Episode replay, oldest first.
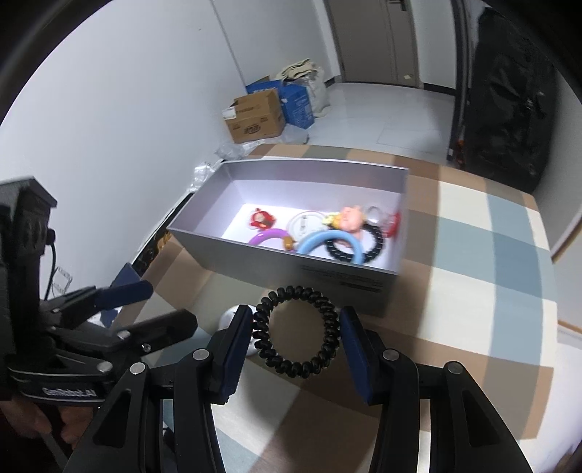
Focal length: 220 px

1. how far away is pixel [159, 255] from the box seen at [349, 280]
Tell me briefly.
Around 238mm, point to point.
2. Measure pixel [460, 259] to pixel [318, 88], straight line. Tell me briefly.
1512mm or so.
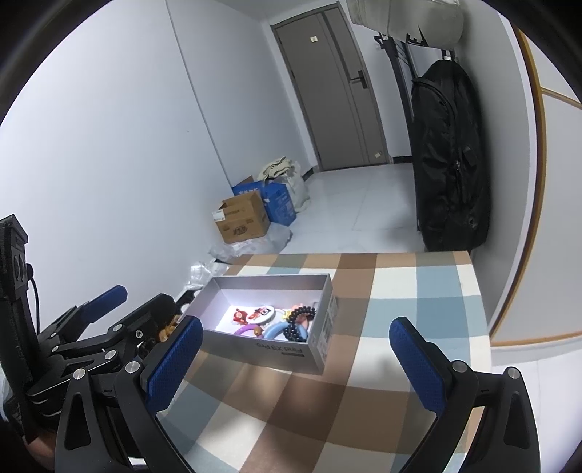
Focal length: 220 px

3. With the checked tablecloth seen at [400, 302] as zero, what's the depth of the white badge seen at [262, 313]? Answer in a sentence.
Depth difference is 39mm.
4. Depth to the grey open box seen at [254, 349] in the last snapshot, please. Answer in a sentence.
It's 212mm away.
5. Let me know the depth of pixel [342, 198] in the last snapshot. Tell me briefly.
Approximately 1705mm.
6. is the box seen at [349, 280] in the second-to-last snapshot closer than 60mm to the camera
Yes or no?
No
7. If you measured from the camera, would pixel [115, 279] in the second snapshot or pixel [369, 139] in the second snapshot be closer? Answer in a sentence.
Pixel [115, 279] in the second snapshot is in front.
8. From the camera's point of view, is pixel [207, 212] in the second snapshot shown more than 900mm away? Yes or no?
Yes
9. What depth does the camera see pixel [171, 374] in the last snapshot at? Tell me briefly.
Roughly 66mm.
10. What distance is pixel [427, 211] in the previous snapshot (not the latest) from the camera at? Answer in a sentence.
That's 196mm.
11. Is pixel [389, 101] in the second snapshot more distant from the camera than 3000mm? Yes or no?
No
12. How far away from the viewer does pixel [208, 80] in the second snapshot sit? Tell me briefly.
Depth: 1124mm.
